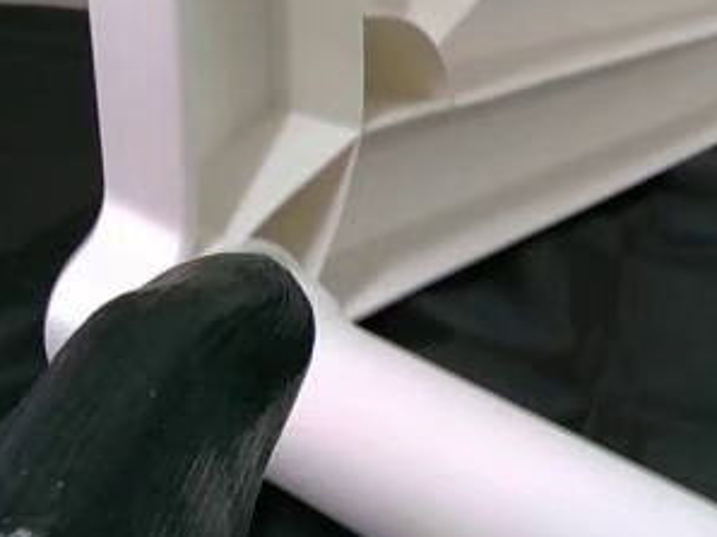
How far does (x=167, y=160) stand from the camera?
0.757 ft

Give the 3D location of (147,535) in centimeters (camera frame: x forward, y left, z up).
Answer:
(7.0, 1.4, -1.8)

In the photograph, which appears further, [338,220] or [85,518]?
[338,220]

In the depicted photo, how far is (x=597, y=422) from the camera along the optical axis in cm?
25.2

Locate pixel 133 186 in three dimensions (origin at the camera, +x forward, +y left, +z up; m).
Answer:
(0.240, 0.053, 0.020)

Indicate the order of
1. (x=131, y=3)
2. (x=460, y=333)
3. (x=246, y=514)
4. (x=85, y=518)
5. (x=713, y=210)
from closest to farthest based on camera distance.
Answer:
1. (x=85, y=518)
2. (x=246, y=514)
3. (x=131, y=3)
4. (x=460, y=333)
5. (x=713, y=210)

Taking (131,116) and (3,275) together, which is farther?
(3,275)

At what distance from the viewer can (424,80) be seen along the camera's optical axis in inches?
10.76

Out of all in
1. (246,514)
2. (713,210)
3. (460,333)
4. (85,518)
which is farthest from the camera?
(713,210)

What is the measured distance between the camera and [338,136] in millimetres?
255

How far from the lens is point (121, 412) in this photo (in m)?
0.071

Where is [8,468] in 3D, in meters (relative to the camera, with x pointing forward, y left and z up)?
(0.066, 0.022, -0.012)

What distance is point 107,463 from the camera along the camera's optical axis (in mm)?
67

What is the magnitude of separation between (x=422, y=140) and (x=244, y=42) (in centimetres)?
7.2

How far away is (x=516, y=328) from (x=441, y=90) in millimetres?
76

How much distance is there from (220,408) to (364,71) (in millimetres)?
191

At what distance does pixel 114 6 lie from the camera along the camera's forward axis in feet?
0.748

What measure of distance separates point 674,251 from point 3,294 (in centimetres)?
22.6

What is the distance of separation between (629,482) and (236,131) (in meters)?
0.123

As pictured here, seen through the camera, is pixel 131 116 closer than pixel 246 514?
No

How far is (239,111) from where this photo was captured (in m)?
0.234

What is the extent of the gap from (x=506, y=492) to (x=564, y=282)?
0.164 metres

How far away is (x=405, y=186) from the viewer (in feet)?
0.930
